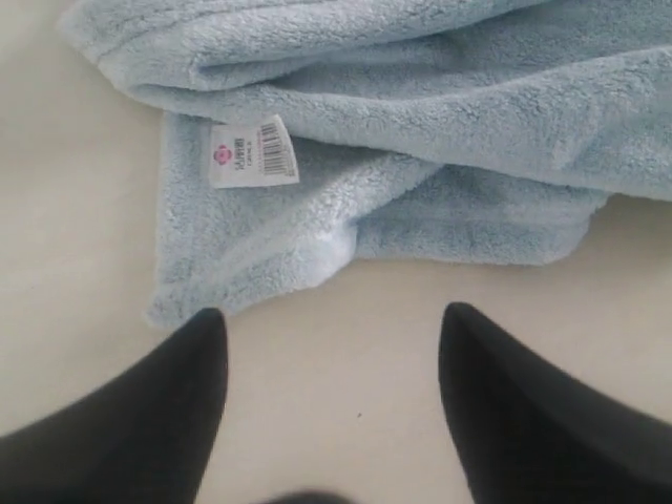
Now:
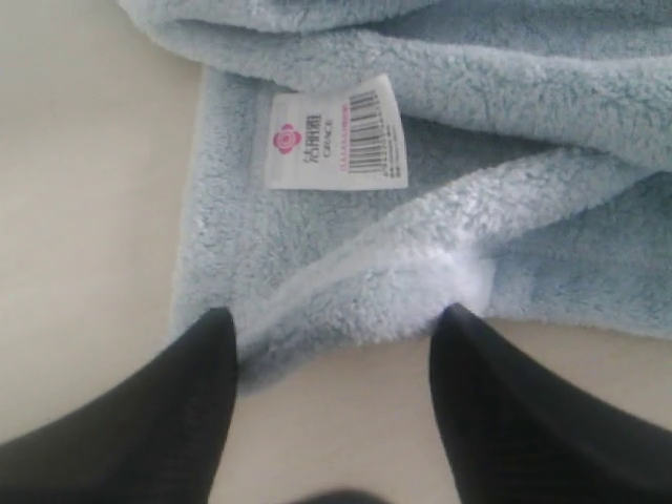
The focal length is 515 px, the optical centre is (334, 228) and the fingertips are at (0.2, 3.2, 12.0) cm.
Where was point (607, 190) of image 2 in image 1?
[416, 179]
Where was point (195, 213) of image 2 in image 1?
[166, 207]
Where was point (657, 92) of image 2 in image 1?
[425, 120]
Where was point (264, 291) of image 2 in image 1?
[215, 254]
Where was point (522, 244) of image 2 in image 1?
[373, 214]
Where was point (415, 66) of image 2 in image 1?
[295, 108]
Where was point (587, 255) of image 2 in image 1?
[415, 215]
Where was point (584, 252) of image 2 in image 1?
[413, 213]
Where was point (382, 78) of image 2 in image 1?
[276, 116]
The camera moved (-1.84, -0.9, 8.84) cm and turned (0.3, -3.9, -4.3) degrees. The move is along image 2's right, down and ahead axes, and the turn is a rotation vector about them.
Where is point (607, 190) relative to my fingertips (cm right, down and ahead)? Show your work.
Match in image 1: (416, 179)
Lens distortion: small
With the camera's turn undone = (416, 179) rotated by (-0.3, 3.9, 4.3) degrees = (456, 189)
Disparity in x = 456 − 607 = -151 px
Pixels from centre = 456 − 334 = 122 px
Depth = (focal length × move right − pixels from centre × move ahead) ÷ disparity = (515 × (-1.84) − 122 × 8.84) ÷ (-151) = (-947.6 − 1078.48) ÷ (-151) = -2026.08 ÷ (-151) = 13.4 cm
Right of the camera = (x − centre x) × depth ÷ focal length = (607 − 334) × 13.4 ÷ 515 = 7.1 cm
Down from the camera = (y − centre y) × depth ÷ focal length = (190 − 228) × 13.4 ÷ 515 = -1.0 cm
From the fingertips = (right, down, depth) − fingertips = (7.1, -1.0, 13.4) − (0.2, 3.2, 12.0) = (6.9, -4.2, 1.4) cm
Between the fingers? no
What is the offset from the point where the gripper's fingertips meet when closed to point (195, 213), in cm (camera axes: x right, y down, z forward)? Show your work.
Match in image 1: (166, 207)
Lens distortion: small
With the camera's turn undone = (166, 207) rotated by (-0.3, 3.9, 4.3) degrees = (206, 199)
Disparity in y = 199 − 213 = -14 px
Pixels from centre = 199 − 228 = -29 px
Depth = (focal length × move down − pixels from centre × move ahead) ÷ disparity = (515 × (-0.9) − (-29) × 8.84) ÷ (-14) = (-463.5 − (-256.36)) ÷ (-14) = -207.14 ÷ (-14) = 14.8 cm
Right of the camera = (x − centre x) × depth ÷ focal length = (195 − 334) × 14.8 ÷ 515 = -4.0 cm
Down from the camera = (y − centre y) × depth ÷ focal length = (213 − 228) × 14.8 ÷ 515 = -0.4 cm
From the fingertips = (right, down, depth) − fingertips = (-4.0, -0.4, 14.8) − (0.2, 3.2, 12.0) = (-4.2, -3.6, 2.8) cm
Between the fingers? no
